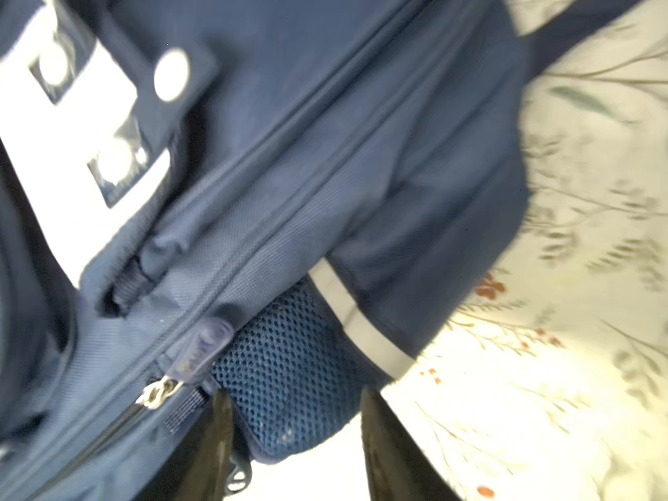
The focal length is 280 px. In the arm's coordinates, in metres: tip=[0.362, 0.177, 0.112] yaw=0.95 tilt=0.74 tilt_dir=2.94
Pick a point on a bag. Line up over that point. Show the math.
Bag: at (219, 143)
Going straight down, the gripper lands at: (347, 353)
Error right in the image ≈ -0.018 m
Error up in the image ≈ 0.080 m
Image right, in the arm's axes = (cos(yaw), sin(yaw)) = (cos(0.95), sin(0.95)) = (0.582, 0.813)
Image up, in the arm's axes = (-sin(yaw), cos(yaw)) = (-0.813, 0.582)
Move = error right · image right + error up · image up = -0.018 · (0.582, 0.813) + 0.080 · (-0.813, 0.582) = (-0.076, 0.032) m
New position = tip + move = (0.362, 0.177) + (-0.076, 0.032) = (0.286, 0.209) m
Length of the move = √((-0.076)² + 0.032²) = 0.082 m
Lined up before the move (within 0.02 m)? 0.082 ≥ 0.02, so no
